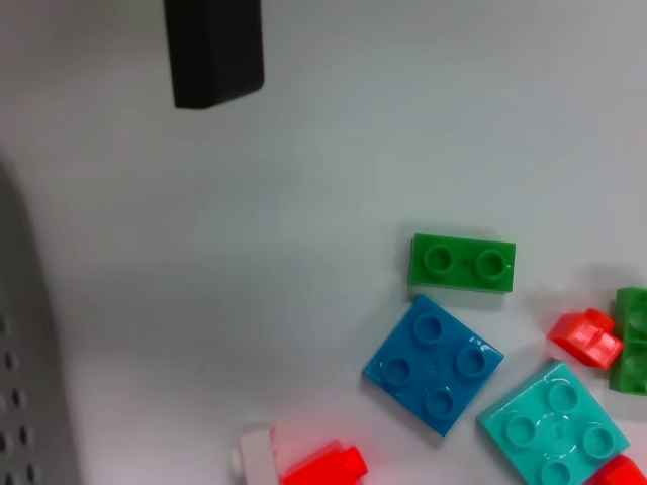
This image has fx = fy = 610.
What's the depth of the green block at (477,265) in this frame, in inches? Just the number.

7.4

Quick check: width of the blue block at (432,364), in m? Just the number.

0.030

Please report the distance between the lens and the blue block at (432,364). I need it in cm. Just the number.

18.6

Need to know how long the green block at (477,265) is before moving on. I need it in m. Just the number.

0.031

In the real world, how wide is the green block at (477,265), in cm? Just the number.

1.5

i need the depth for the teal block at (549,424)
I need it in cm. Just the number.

18.3

